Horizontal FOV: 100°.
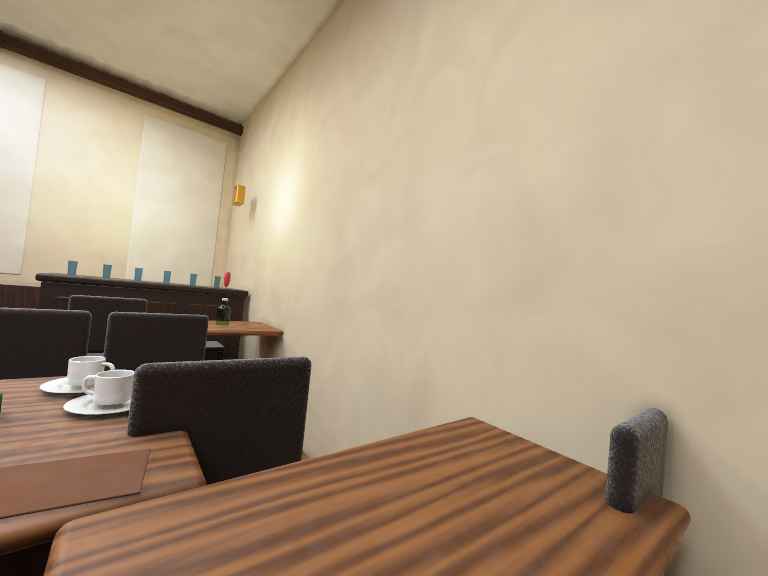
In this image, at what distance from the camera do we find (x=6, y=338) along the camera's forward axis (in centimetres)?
135.2

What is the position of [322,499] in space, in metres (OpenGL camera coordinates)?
(-0.109, -0.375, -0.572)

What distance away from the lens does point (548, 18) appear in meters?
1.12

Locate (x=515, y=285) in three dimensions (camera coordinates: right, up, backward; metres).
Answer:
(0.458, 0.009, -1.122)

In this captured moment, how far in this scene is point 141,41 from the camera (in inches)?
119.19

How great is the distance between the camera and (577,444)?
93.0cm

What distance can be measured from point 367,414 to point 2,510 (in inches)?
53.38

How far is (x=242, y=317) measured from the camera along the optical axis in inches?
140.94

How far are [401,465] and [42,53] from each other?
499.0 centimetres

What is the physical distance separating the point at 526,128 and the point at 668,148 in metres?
0.44

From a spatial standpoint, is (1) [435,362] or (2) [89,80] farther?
(2) [89,80]

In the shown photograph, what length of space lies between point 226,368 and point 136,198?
13.182 ft

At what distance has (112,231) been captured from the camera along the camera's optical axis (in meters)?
3.63

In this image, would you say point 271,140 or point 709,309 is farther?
point 271,140

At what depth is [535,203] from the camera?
3.590 feet

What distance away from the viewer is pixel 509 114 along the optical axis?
120.4cm

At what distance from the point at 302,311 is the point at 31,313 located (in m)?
1.37

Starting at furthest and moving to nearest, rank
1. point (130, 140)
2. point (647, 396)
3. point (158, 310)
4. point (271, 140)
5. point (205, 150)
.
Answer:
point (205, 150)
point (130, 140)
point (271, 140)
point (158, 310)
point (647, 396)

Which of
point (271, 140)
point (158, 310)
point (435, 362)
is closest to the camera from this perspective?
point (435, 362)

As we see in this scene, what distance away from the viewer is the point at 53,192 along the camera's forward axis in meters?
3.33

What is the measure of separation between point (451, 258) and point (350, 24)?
2.00m

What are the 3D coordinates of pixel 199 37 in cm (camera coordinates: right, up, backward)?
(-166.2, 225.7, -290.3)

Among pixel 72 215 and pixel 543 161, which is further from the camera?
pixel 72 215
